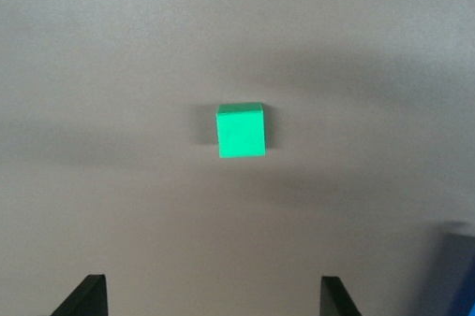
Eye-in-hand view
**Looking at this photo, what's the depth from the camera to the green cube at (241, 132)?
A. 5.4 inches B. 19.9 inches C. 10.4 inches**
C.

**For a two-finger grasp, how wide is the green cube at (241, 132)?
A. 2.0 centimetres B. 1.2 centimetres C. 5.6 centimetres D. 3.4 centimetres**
D.

